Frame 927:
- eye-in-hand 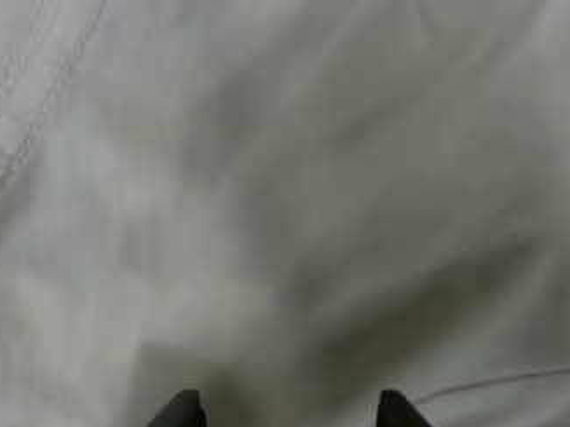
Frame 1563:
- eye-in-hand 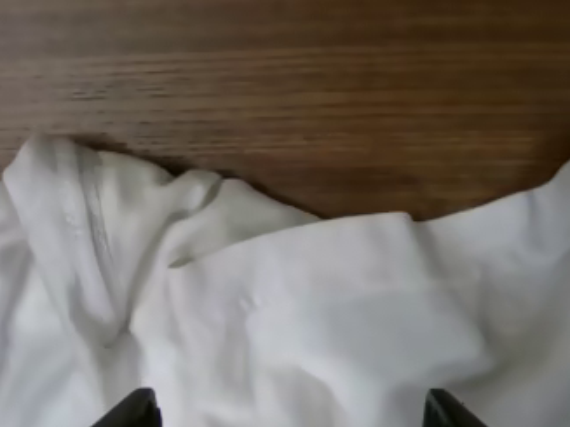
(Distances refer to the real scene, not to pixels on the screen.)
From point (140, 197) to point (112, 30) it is five centimetres.
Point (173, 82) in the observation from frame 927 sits eleven centimetres from the camera.
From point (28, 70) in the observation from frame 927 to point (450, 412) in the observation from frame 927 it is twelve centimetres.
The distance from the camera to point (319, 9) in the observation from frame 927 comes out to eleven centimetres.
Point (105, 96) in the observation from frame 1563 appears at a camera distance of eighteen centimetres.
